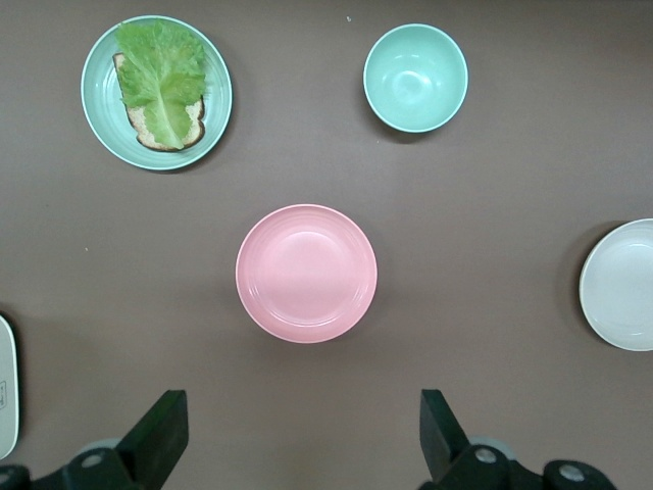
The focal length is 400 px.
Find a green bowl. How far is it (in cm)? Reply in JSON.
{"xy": [415, 77], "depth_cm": 54.0}
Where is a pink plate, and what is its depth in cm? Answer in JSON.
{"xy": [307, 262], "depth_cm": 57.6}
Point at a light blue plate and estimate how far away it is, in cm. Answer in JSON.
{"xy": [105, 111], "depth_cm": 53.6}
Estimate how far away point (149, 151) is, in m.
0.546
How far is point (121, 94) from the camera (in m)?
0.532
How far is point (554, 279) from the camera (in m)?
0.588
